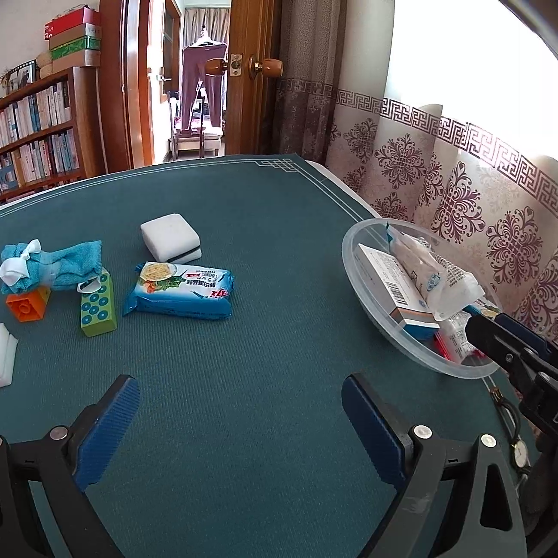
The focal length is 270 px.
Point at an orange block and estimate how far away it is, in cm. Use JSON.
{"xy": [26, 307], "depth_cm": 19.1}
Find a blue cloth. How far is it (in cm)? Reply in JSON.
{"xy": [60, 270], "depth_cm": 19.1}
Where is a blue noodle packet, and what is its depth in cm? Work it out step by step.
Position in the image: (177, 289)
Opposite edges: (133, 288), (230, 293)
Apparent size = √((230 - 133)² + (293 - 288)²) = 97 px
Actual size ≈ 8.1 cm
Depth = focal length · actual size / apparent size = 270 · 8.1 / 97 = 22.5 cm
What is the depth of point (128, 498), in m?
0.121
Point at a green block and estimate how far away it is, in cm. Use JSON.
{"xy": [98, 316], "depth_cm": 19.6}
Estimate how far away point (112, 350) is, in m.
0.193
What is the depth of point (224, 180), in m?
0.404
